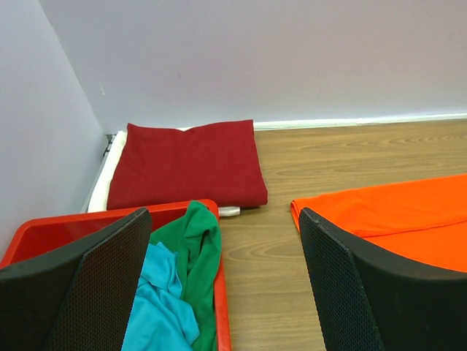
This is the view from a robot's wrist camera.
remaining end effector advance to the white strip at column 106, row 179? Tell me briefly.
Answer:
25.5 cm ahead.
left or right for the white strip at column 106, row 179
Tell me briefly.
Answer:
The white strip at column 106, row 179? left.
